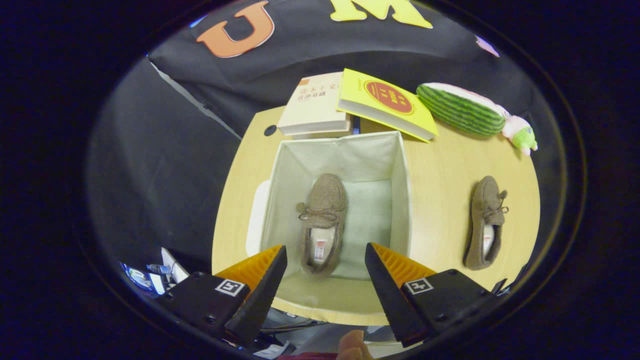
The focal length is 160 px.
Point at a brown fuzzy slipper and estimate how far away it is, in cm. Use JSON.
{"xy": [323, 211], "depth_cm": 31.2}
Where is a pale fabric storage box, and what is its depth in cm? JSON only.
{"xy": [376, 159], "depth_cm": 27.2}
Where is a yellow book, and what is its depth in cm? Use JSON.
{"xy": [372, 99], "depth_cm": 30.0}
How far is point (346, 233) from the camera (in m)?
0.33
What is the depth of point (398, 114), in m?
0.30
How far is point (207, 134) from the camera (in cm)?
65.9
